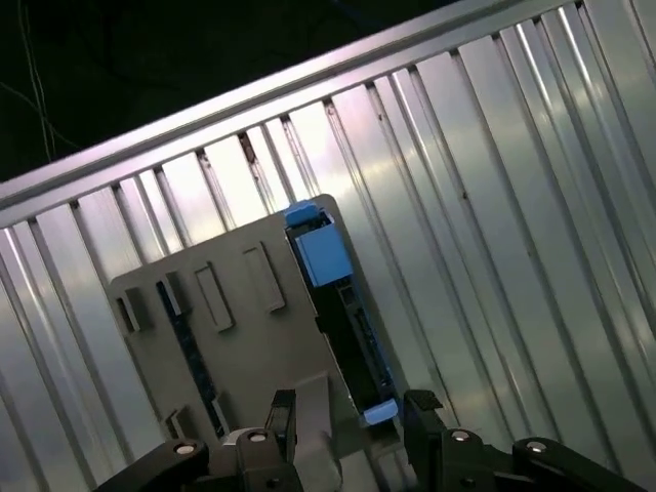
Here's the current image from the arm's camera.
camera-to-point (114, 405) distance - 14.1 inches
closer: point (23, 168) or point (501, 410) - point (501, 410)
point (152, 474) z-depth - 3.8 inches
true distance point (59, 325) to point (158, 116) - 38.3 inches
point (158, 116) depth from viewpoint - 46.4 inches
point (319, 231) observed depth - 7.7 inches
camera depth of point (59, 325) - 14.0 inches
